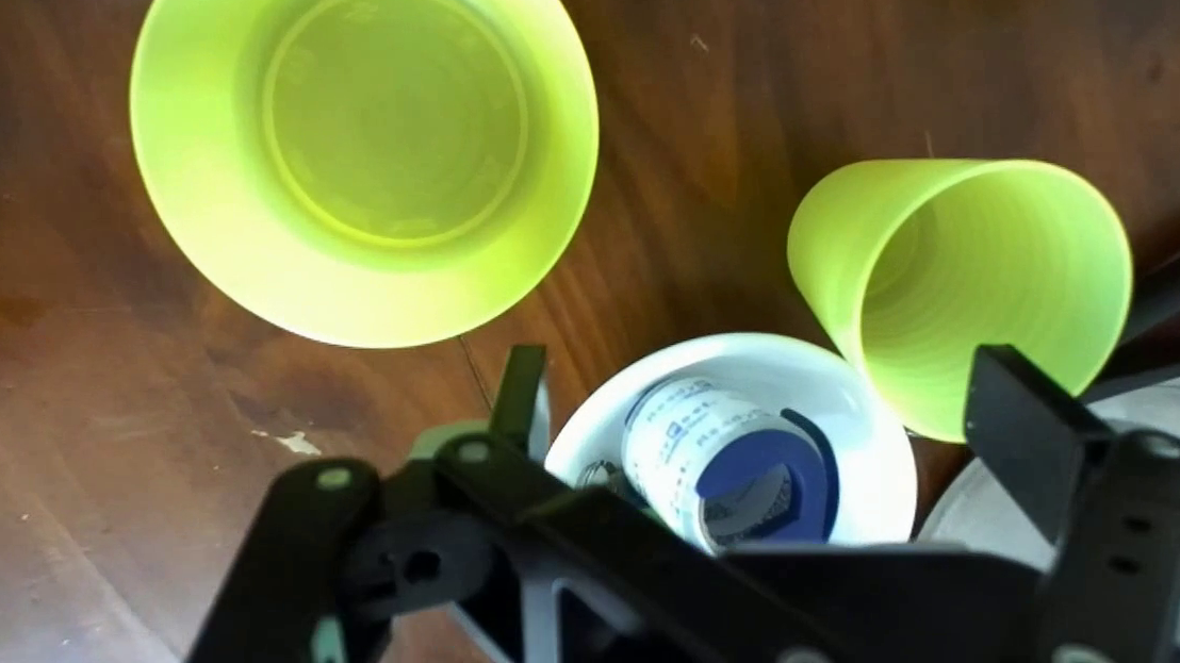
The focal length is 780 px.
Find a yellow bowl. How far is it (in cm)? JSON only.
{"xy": [364, 111], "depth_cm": 24.5}
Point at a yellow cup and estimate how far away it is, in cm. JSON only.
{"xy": [955, 254], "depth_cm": 26.2}
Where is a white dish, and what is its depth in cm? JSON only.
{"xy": [775, 368], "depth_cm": 25.6}
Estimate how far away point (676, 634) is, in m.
0.07
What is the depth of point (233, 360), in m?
0.27
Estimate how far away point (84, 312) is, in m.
0.26
